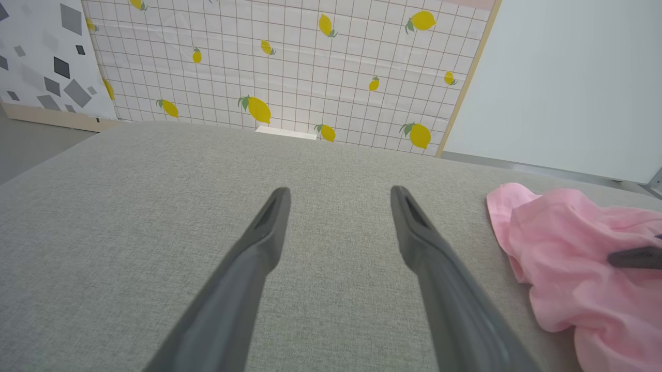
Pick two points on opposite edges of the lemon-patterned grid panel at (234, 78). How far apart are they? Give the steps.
Real size ≈ 123.3 cm
Opposite edges: (103, 78), (468, 78)
Size in the image = 468 - 103 = 365 px
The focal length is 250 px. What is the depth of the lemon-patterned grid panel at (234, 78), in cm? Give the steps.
Distance = focal length * real size / size in the image = 250 * 123.3 / 365 = 84.5 cm
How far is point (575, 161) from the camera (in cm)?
105.2
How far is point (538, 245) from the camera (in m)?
0.203
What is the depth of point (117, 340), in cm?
14.4
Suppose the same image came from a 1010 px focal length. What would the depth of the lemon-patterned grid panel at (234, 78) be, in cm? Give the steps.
Distance = focal length * real size / size in the image = 1010 * 123.3 / 365 = 341.2 cm
